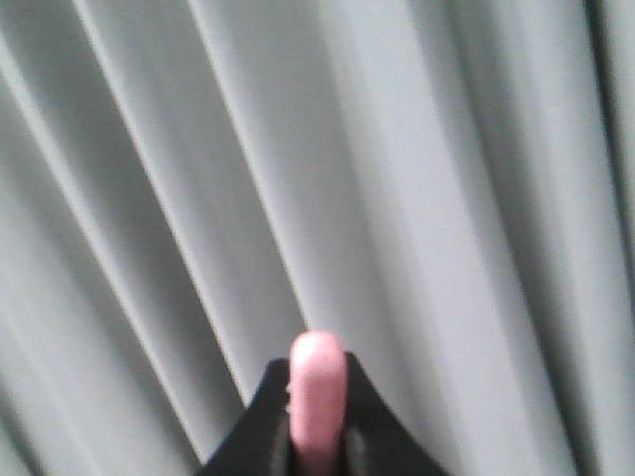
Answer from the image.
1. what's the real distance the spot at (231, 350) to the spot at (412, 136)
about 10.0 inches
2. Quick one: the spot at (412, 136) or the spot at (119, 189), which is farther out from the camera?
the spot at (119, 189)
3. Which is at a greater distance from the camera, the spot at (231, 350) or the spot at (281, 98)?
the spot at (231, 350)
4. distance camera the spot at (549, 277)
about 19.2 inches
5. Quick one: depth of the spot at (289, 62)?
about 17.7 inches
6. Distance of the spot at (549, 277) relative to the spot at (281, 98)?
about 9.6 inches
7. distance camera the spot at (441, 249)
about 18.9 inches
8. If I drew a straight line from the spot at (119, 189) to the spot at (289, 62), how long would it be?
about 7.4 inches
